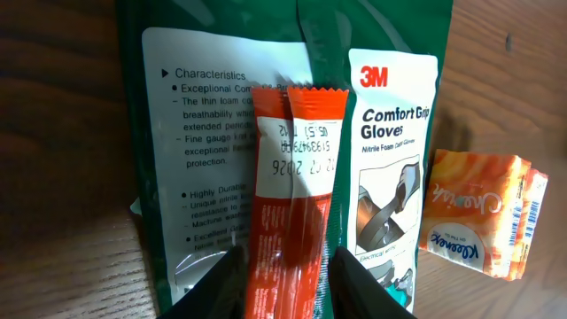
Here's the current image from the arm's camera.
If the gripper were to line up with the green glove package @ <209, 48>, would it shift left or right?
left
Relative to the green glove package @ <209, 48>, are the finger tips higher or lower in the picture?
lower
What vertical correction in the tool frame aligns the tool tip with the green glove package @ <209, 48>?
2.6 inches up
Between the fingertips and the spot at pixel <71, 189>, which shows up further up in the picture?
the spot at pixel <71, 189>
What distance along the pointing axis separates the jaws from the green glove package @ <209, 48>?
0.6 inches
